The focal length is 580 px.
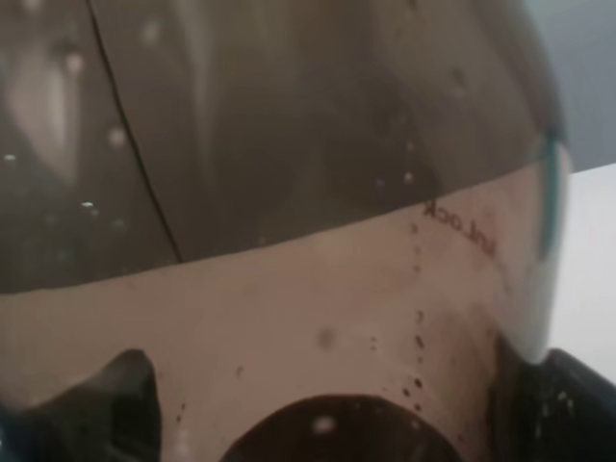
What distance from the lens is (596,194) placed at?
1.016ft

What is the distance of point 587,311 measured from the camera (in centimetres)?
24.3

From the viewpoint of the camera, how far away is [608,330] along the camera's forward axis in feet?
0.763

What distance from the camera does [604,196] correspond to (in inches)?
12.09
